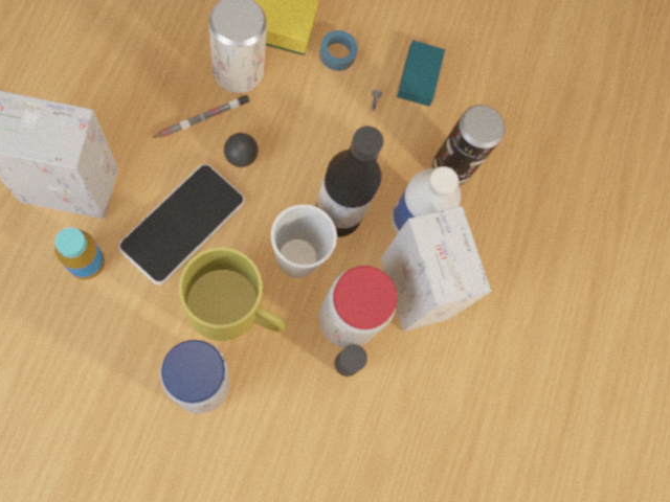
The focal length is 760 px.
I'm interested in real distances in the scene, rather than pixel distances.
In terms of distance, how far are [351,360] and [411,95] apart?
0.36 m

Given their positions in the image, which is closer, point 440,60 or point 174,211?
point 174,211

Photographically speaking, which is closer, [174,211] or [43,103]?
[43,103]

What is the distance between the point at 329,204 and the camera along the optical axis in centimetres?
84.3

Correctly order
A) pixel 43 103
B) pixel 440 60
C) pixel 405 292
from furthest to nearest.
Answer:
pixel 440 60, pixel 405 292, pixel 43 103

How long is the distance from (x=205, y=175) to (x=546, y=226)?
43.6 centimetres

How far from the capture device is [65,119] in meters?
0.76

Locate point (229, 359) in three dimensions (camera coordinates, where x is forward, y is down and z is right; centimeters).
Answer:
(88.1, 12.6, -12.3)

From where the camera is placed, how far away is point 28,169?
2.542 feet

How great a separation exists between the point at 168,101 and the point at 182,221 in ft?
0.53

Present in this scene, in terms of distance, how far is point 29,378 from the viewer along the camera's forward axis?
2.784 ft

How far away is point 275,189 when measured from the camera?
3.091 feet

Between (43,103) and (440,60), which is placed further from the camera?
(440,60)

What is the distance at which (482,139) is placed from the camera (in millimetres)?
845

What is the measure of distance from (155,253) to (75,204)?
10.6 centimetres

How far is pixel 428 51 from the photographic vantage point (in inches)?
39.12

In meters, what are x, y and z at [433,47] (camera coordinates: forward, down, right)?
(0.996, -0.267, 0.130)

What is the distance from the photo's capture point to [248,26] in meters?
0.86

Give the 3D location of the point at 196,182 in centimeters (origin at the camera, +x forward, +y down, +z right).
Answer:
(92.4, -8.4, -16.9)

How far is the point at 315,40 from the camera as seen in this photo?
1.00 meters

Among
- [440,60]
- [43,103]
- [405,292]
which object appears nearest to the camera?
[43,103]

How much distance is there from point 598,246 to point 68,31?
2.397 feet

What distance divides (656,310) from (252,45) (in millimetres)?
595
